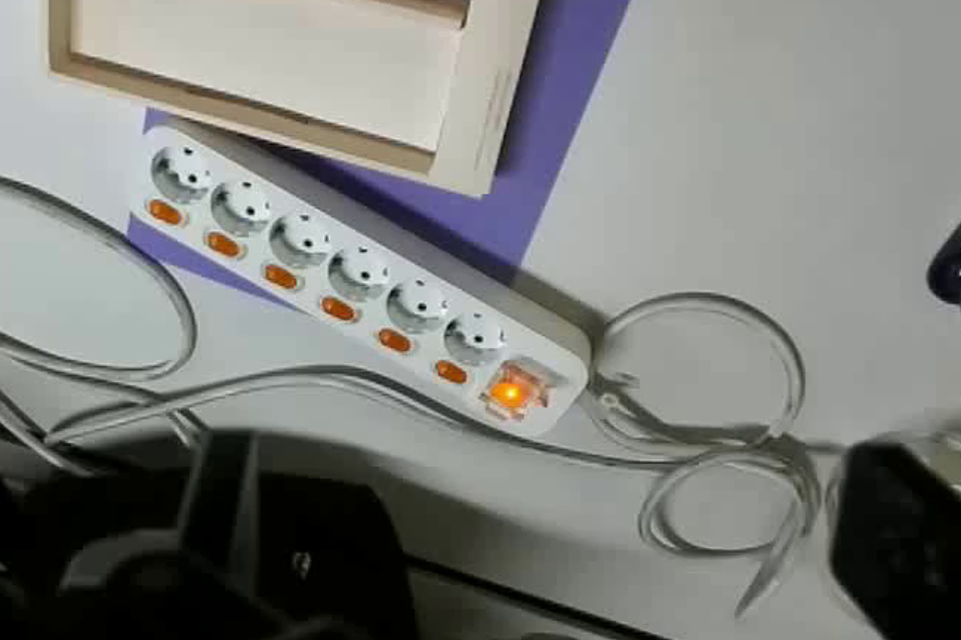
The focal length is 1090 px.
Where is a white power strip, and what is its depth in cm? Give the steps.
Pixel: (484, 350)
Opposite edges: (141, 151), (573, 402)
Span in the image = √((573 - 141)² + (402 - 151)²) = 500 px
Actual span ≈ 31.3 cm
Depth = focal length · actual span / span in the image = 1090 · 31.3 / 500 = 68.2 cm
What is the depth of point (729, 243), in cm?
65.1
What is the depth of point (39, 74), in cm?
70.0
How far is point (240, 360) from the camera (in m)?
0.789
